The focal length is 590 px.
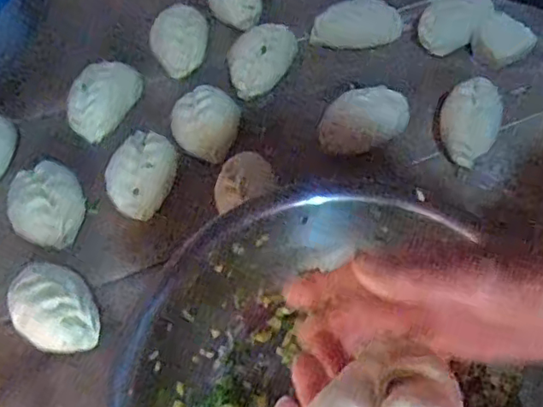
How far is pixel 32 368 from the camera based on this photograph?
1.787 feet

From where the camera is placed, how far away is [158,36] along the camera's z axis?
2.404 feet

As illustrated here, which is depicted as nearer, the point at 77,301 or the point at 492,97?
the point at 77,301

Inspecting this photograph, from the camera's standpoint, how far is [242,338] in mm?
531

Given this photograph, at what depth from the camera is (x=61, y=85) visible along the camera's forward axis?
2.560ft

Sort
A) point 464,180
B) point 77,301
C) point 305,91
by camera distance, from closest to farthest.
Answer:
point 77,301 < point 464,180 < point 305,91

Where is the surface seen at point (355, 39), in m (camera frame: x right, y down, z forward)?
(0.105, -0.205, 0.740)

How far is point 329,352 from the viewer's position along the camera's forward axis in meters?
0.308

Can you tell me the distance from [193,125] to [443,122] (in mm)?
266

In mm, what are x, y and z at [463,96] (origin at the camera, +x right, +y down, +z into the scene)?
(205, -115, 629)

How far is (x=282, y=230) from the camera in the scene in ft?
1.682

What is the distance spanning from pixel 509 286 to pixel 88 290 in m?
0.402

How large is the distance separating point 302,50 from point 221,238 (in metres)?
0.333

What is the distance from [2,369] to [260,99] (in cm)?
38.6

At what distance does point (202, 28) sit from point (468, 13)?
1.078 feet

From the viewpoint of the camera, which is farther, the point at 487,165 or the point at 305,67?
the point at 305,67

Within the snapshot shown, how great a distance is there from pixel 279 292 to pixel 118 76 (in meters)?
0.333

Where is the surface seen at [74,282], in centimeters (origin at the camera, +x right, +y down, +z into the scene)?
(-17.6, 7.1, 54.0)

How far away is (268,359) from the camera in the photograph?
0.532m

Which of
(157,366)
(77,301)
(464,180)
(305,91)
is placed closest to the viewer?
(157,366)

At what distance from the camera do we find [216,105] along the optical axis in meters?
0.642

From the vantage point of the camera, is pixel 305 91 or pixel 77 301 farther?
pixel 305 91

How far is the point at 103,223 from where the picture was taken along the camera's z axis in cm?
62.8
